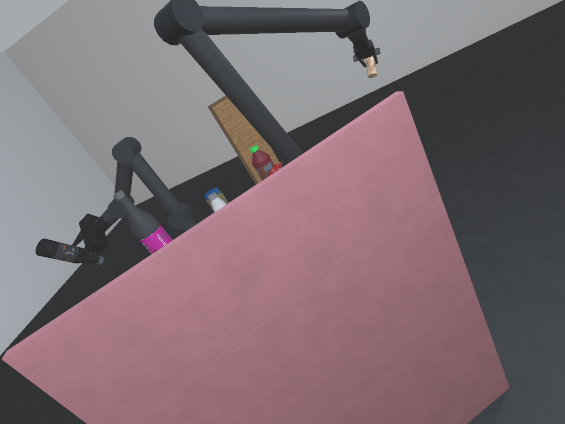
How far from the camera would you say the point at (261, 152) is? 1238 mm or so.
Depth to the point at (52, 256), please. Its depth is about 1205 mm.
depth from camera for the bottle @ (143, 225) Roughly 1039 mm from the viewpoint.
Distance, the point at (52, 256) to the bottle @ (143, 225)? My estimate is 428 mm.
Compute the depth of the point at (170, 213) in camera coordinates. I'd say 1194 mm.
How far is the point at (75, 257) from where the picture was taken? 1265 mm, roughly.
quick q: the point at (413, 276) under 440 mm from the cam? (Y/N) N
